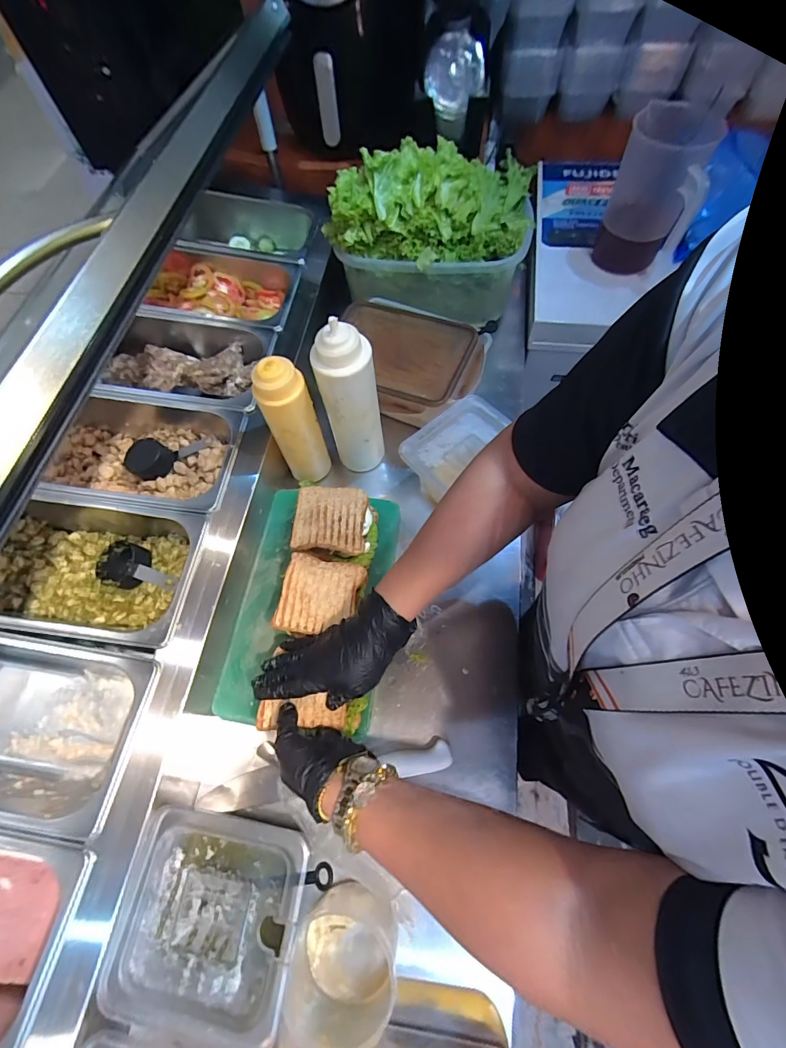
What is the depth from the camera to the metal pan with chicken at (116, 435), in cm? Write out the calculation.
Edges: (65, 435), (227, 465)
True span across the line of sight ≈ 24.9 cm
Span in the image = sqrt((227 - 65)^2 + (465 - 435)^2) = 165 px
Focal length ≈ 420 px
Distance from the camera = focal length * true span / span in the image = 420 * 24.9 / 165 = 63.4 cm
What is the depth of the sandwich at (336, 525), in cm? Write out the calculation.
Edges: (293, 522), (373, 521)
True span across the line of sight ≈ 11.2 cm
Span in the image = sqrt((373 - 293)^2 + (522 - 521)^2) = 80 px
Distance from the camera = focal length * true span / span in the image = 420 * 11.2 / 80 = 58.8 cm
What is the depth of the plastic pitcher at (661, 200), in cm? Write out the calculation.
Edges: (692, 103), (600, 269)
True span across the line of sight ≈ 32.0 cm
Span in the image = sqrt((692 - 600)^2 + (269 - 103)^2) = 190 px
Distance from the camera = focal length * true span / span in the image = 420 * 32.0 / 190 = 70.7 cm
